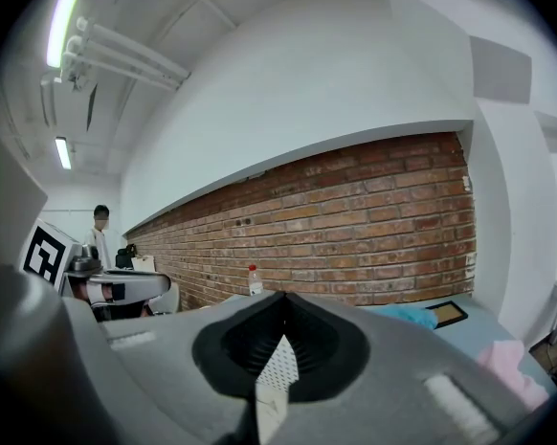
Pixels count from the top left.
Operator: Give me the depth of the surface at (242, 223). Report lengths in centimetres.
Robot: 80 cm from the camera.
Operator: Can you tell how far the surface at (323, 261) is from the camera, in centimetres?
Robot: I'd estimate 60 cm.
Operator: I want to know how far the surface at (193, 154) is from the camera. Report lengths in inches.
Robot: The surface at (193, 154) sits about 32 in away.
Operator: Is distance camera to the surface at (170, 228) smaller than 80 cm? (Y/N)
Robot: N.
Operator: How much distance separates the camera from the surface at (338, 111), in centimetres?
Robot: I'd estimate 41 cm.
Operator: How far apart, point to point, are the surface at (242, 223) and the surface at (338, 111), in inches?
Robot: Somewhere around 27 in.
